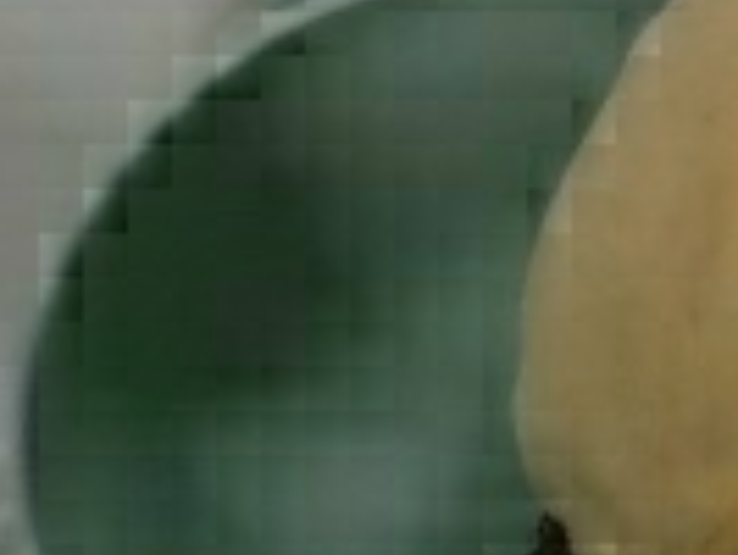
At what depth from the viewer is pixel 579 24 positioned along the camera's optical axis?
28.3cm

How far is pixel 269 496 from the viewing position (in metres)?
0.29

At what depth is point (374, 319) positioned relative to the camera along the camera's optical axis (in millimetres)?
293

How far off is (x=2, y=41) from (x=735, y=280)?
0.19 metres

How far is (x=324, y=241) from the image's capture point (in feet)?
0.96

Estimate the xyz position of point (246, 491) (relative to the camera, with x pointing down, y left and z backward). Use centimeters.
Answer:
(3.6, 2.0, -28.7)

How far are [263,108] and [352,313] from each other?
3.8 centimetres

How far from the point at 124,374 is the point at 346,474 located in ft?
0.13

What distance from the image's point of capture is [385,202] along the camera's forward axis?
0.954 feet

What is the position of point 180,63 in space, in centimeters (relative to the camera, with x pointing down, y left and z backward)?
(-3.7, 3.3, -30.2)

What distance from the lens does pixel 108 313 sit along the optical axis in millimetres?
285

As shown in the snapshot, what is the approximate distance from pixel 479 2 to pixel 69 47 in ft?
0.24

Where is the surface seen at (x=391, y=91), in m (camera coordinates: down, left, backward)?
(-0.031, -0.004, -0.288)

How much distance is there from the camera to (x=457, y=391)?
0.951 ft

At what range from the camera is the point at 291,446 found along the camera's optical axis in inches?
11.42

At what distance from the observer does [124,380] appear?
285 millimetres
